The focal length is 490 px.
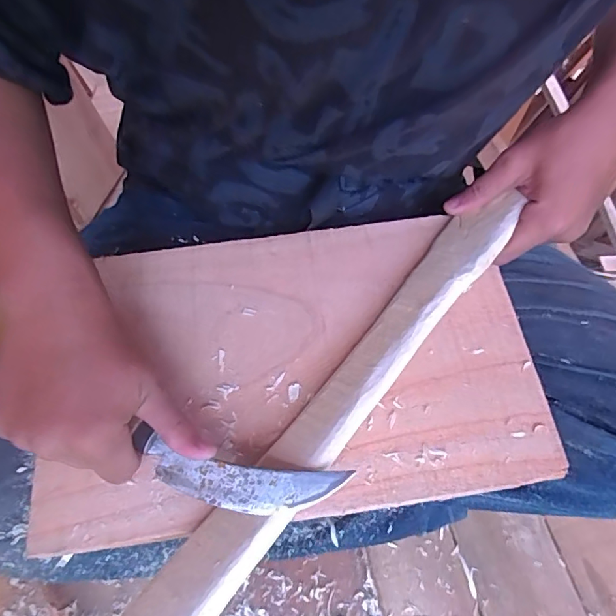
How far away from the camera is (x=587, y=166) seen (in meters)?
0.33

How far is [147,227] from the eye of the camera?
0.44m

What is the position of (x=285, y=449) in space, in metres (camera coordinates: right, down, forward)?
(-0.013, 0.084, 0.289)

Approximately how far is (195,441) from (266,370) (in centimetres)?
7.5

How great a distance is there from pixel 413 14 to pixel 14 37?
0.22 metres

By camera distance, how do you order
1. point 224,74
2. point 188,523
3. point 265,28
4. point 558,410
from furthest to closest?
point 558,410 > point 188,523 > point 224,74 > point 265,28

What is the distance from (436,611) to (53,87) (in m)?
0.53

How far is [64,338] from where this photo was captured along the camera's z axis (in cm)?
26.7

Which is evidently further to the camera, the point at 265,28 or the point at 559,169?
the point at 559,169

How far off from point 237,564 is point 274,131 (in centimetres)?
25.6

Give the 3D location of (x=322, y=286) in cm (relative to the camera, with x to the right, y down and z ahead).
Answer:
(1.0, -1.6, 36.0)

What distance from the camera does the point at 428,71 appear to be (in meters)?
0.27

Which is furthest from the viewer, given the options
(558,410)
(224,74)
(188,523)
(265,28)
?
(558,410)

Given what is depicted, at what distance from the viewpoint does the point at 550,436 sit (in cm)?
30.6

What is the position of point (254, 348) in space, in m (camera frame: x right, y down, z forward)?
(-0.037, 0.028, 0.340)

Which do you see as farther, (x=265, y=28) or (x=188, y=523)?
(x=188, y=523)

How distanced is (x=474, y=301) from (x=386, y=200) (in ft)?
0.37

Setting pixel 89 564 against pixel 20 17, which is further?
pixel 89 564

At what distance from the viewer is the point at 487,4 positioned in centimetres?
22.9

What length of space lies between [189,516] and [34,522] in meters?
0.09

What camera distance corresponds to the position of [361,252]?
376 mm

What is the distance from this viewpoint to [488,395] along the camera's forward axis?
32.1 centimetres

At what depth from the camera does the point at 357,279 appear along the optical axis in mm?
363
